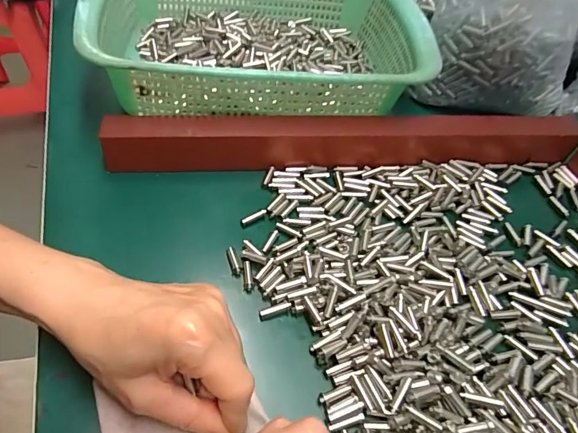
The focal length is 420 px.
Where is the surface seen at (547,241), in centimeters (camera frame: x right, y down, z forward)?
(19.6, 1.9, 33.6)

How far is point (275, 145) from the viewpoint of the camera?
13.22 inches

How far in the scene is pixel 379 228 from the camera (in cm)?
31.9

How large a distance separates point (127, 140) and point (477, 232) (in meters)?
0.276

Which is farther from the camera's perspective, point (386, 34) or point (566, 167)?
point (386, 34)

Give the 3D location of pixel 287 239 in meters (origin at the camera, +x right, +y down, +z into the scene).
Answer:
(-0.002, 0.017, 0.306)

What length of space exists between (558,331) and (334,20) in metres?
0.383

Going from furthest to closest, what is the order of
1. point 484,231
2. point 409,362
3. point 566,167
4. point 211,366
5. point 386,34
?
1. point 386,34
2. point 566,167
3. point 484,231
4. point 409,362
5. point 211,366

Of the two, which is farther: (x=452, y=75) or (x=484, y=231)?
(x=452, y=75)

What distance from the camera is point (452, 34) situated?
389 mm

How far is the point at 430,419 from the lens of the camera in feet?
0.746

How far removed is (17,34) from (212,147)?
45.91 inches

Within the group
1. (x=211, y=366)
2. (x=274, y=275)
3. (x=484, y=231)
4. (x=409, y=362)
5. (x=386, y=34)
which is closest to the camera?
(x=211, y=366)

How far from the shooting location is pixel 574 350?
0.921 ft

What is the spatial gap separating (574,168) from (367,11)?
260mm

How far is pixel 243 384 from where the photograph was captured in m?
0.195

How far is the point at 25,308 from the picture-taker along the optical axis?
0.207 metres

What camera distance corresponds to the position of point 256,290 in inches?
11.01

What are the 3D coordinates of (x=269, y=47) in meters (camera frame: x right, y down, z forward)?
(-0.020, -0.159, 0.391)

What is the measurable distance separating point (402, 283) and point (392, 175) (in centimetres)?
11.0

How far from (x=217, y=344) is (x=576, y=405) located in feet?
0.685

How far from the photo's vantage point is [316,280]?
27.5cm

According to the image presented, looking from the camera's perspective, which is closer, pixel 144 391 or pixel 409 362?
pixel 144 391
